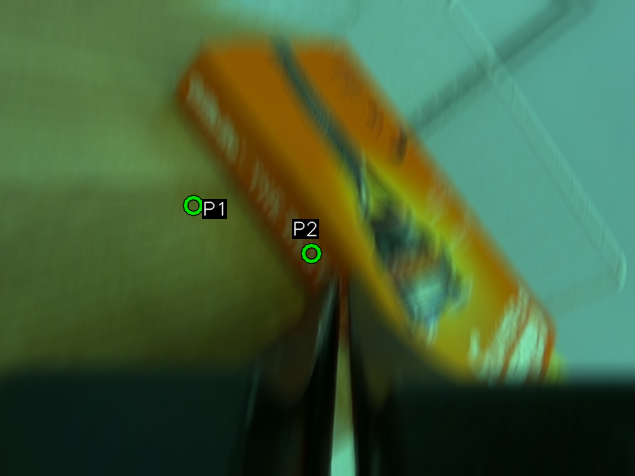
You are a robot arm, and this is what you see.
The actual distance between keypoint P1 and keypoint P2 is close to 4.2 centimeters.
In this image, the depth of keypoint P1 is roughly 15.5 centimeters.
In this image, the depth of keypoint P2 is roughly 16.4 centimeters.
